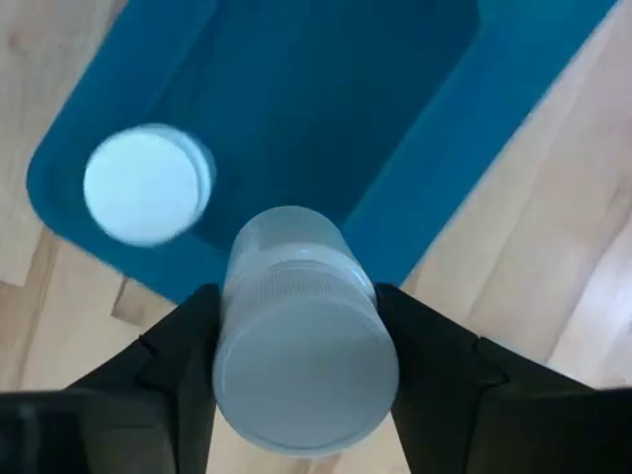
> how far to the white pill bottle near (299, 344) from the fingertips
approx. 3.2 cm
